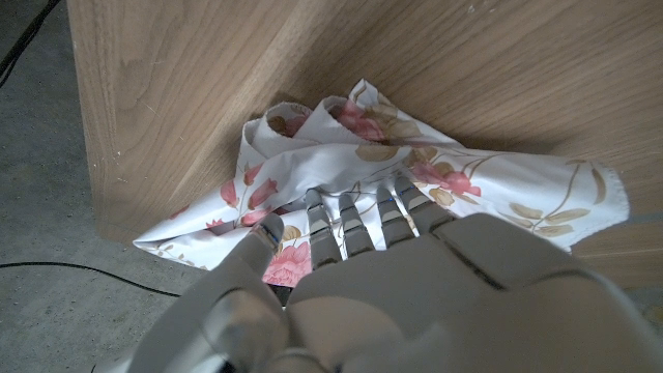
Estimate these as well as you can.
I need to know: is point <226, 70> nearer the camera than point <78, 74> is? yes
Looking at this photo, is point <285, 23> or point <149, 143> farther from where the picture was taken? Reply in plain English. Point <149, 143> lies farther out.
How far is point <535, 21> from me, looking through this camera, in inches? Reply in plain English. It's about 5 in away.
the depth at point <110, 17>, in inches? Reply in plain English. 6 in, roughly.
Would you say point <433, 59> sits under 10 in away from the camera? yes
